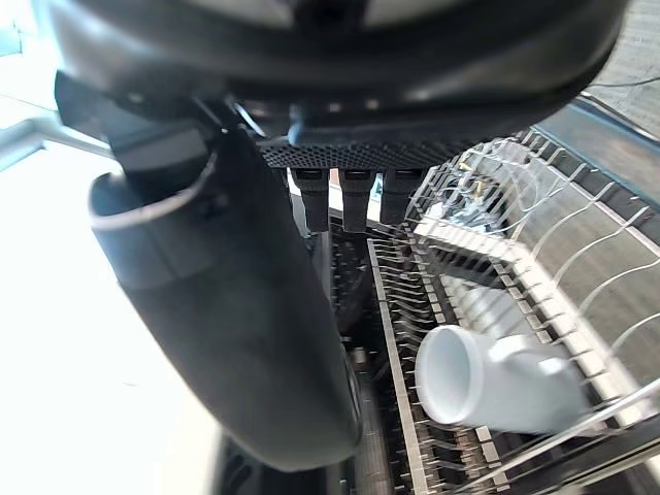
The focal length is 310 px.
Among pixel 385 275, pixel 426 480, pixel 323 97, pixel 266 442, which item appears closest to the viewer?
pixel 323 97

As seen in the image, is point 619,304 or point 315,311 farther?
point 619,304

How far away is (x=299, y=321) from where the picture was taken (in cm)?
6.4

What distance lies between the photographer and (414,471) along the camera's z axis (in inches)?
12.69

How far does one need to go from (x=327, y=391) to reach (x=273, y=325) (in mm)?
26

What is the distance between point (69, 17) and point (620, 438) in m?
0.36

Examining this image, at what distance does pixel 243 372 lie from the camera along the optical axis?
65mm

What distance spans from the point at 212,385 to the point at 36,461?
86.2cm

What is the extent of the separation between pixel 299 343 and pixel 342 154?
0.06 meters

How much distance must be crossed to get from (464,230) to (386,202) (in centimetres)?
75.4

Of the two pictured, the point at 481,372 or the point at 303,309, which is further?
the point at 481,372

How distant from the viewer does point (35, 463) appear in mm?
592

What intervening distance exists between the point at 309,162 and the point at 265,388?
6.2cm

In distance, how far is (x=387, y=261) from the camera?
1.981 ft

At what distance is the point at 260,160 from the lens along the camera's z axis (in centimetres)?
5.7

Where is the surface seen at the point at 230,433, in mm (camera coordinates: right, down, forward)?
(-25, 44, 76)

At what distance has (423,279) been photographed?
1.915ft

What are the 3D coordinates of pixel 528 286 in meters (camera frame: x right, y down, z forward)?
(0.458, 0.078, 0.724)

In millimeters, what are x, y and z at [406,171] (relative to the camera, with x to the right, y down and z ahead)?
(28, -31, 118)

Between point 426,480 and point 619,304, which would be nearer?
point 426,480

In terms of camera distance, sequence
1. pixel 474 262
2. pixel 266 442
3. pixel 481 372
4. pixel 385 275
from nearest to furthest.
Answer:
pixel 266 442, pixel 481 372, pixel 385 275, pixel 474 262

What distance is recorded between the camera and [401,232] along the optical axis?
0.67 metres

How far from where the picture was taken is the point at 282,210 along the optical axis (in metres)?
0.06
